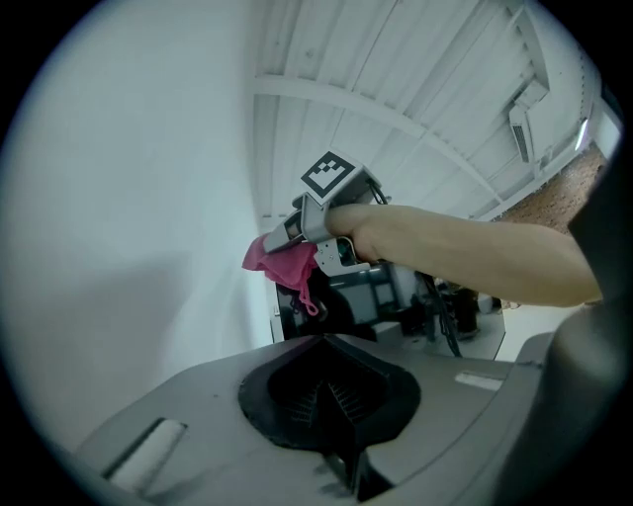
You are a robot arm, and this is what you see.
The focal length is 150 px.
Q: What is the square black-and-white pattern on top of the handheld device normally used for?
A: Visual tracking by a camera
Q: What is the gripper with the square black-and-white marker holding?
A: It is holding a pink cloth in its jaws.
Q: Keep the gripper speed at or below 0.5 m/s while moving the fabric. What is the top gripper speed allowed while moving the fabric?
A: 0.5 m/s
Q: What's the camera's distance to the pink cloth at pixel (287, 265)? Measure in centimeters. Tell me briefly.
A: 22.6 centimeters.
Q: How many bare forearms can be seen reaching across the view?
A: There is one bare forearm.
